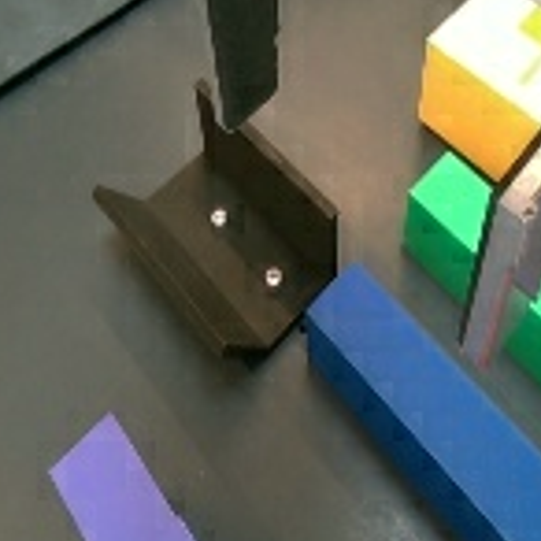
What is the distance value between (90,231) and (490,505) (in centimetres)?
27.2

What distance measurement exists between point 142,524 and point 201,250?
16.2 centimetres

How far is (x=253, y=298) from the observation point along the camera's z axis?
0.34m

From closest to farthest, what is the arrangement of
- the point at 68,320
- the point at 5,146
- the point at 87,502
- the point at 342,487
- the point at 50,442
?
the point at 87,502
the point at 342,487
the point at 50,442
the point at 68,320
the point at 5,146

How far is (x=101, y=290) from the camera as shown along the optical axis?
36.1cm

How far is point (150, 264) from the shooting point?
32.4 cm

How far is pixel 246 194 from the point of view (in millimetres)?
375

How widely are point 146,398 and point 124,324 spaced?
0.136 ft

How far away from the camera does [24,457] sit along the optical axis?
1.030 feet

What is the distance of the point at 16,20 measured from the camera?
1.484 ft

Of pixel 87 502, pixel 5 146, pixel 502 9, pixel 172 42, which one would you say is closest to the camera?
pixel 87 502

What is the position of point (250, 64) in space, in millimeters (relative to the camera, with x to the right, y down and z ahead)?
(-5, -42, 162)

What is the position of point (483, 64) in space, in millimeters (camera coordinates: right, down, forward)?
(132, -96, 354)

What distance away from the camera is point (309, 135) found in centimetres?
41.1

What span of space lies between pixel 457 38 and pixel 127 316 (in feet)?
0.80

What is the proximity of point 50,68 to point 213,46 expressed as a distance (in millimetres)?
351

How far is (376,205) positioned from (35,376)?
0.22 m

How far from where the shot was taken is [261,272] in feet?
1.15

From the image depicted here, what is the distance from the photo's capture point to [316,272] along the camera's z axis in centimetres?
34.8

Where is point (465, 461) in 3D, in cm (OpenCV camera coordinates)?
(8.9, 6.5, 25.4)

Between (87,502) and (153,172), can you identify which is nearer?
(87,502)

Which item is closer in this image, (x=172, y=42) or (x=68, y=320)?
(x=68, y=320)

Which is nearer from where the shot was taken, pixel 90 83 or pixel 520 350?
pixel 520 350
